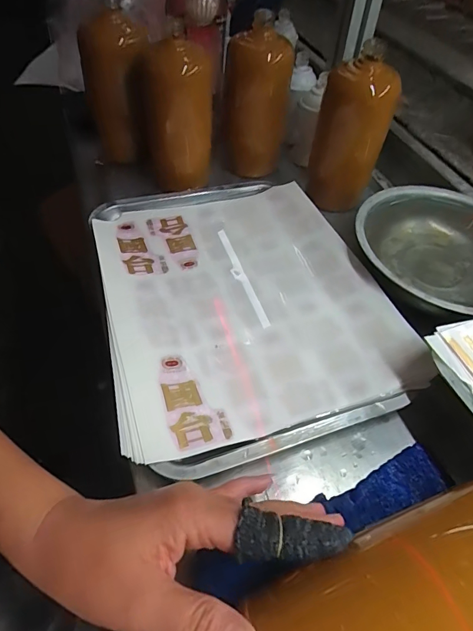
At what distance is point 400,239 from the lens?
0.492 meters

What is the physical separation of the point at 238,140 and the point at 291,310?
0.292m

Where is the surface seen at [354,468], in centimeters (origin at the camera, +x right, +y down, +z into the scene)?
(9.6, 12.5, 33.5)

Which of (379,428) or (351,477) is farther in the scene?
(379,428)

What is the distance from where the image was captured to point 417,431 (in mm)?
359

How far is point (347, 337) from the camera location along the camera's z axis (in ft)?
1.312

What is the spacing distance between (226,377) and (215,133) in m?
0.364

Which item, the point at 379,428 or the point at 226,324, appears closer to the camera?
the point at 379,428

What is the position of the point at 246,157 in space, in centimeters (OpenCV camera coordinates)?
(1.5, -23.8, 61.2)

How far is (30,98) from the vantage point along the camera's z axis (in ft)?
2.752

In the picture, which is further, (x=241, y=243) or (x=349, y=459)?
(x=241, y=243)

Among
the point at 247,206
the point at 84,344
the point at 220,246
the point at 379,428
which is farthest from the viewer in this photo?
the point at 84,344

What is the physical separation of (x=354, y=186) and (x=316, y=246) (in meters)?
0.128

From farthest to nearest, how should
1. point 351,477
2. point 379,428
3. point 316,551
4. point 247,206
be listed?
1. point 247,206
2. point 379,428
3. point 351,477
4. point 316,551

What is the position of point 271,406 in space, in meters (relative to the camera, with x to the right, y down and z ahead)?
(0.031, 0.079, 0.358)

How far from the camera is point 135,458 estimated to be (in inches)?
11.79

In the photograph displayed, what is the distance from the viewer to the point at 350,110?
468mm

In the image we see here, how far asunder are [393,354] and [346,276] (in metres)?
0.102

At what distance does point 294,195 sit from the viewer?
0.514m

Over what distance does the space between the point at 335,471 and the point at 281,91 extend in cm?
46.5

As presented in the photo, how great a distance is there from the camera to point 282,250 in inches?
18.44

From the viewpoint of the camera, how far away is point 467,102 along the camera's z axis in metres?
0.710

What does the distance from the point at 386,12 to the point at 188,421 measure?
129.1cm
